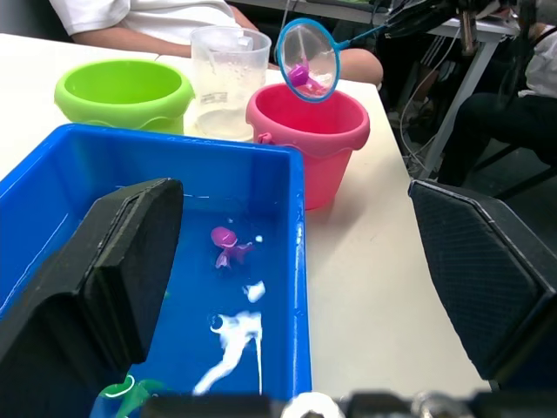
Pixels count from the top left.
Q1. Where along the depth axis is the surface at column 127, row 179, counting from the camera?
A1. 29.6 centimetres from the camera.

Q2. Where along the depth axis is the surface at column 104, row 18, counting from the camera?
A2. 80.4 centimetres from the camera.

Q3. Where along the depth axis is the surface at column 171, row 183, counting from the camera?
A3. 8.7 centimetres from the camera.

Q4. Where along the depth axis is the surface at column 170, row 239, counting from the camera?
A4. 8.6 centimetres from the camera.

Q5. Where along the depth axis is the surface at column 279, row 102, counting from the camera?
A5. 36.0 centimetres from the camera.

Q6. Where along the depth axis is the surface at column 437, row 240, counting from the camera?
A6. 8.5 centimetres from the camera.

